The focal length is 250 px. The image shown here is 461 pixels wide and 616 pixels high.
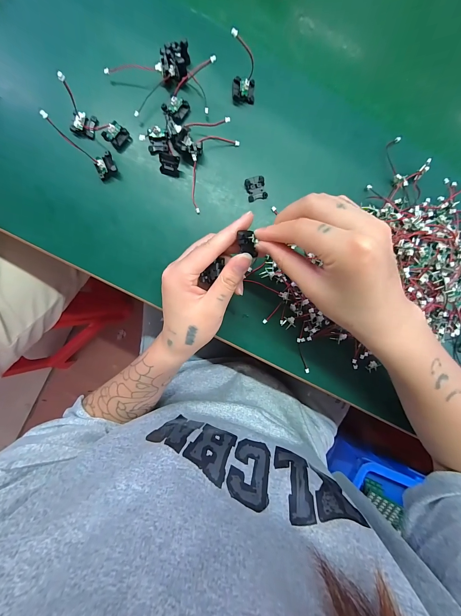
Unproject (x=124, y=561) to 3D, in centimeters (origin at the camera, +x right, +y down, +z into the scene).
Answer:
(-6.2, 14.9, 14.8)

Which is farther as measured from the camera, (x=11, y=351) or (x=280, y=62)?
(x=11, y=351)

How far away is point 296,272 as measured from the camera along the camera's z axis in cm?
19.5

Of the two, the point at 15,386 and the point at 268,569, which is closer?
the point at 268,569

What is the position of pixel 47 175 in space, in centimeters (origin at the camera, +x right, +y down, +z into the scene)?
(-20.1, -14.5, 27.6)

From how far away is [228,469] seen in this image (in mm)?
243

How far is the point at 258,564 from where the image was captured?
161mm

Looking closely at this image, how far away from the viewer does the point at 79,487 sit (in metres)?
0.19

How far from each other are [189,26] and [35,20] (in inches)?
6.17

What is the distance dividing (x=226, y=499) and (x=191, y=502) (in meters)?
0.04

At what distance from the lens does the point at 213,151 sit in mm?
275

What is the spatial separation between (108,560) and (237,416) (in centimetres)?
21.9

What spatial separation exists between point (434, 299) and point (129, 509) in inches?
12.89

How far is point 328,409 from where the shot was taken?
17.60 inches

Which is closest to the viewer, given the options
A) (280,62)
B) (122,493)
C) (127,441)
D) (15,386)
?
(122,493)

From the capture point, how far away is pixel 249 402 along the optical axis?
1.324ft

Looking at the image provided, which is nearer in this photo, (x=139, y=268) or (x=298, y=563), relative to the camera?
(x=298, y=563)

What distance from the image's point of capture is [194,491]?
0.20 m

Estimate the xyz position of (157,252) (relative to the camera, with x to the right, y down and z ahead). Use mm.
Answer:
(-82, -62, 283)

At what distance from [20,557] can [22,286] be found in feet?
1.32

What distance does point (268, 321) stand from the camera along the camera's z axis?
0.953 feet

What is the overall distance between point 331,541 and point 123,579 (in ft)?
0.50

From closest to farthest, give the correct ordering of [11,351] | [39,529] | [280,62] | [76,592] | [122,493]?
[76,592]
[39,529]
[122,493]
[280,62]
[11,351]
